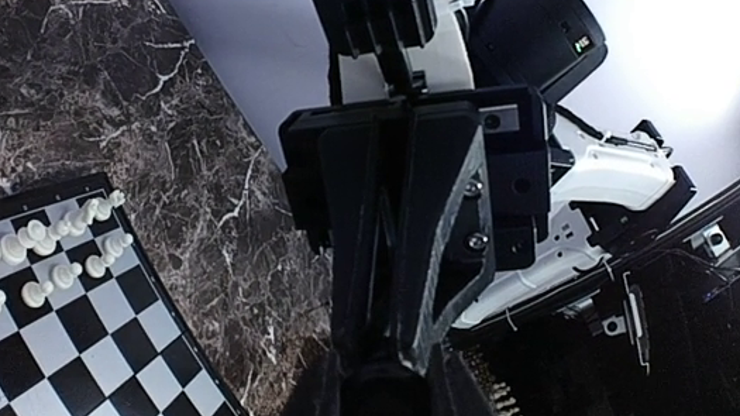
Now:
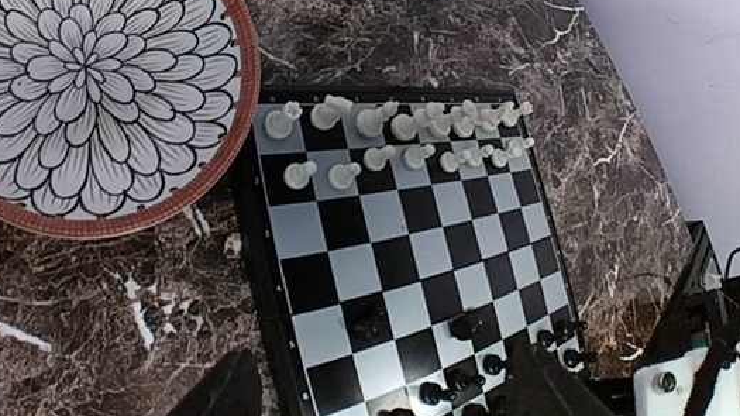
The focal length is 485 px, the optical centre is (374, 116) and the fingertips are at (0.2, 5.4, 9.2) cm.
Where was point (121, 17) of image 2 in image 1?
out of view
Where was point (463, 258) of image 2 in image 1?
[83, 405]
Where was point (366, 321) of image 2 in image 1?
out of view
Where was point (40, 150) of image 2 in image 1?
out of view
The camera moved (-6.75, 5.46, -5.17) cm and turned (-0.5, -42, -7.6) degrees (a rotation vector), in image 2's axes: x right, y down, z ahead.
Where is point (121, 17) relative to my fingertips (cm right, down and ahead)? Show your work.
In image 1: out of view, so can't triangulate
Depth by eye ~ 27.0 cm
Right of the camera ~ -15.7 cm
Down from the camera ~ -6.1 cm
From the fingertips = (right, down, depth) - fingertips = (-15.7, -6.1, 27.0) - (0.2, 5.4, 9.2) = (-15.9, -11.5, 17.8) cm
Would closing now pinch that exact spot? no
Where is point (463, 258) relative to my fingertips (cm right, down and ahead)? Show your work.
In image 1: (83, 405)
Lens distortion: too large to triangulate
Depth by eye ~ 33.8 cm
Right of the camera ~ 6.5 cm
Down from the camera ~ 10.4 cm
From the fingertips = (right, down, depth) - fingertips = (6.5, 10.4, 33.8) - (0.2, 5.4, 9.2) = (6.3, 5.0, 24.6) cm
Would closing now pinch that exact spot? no
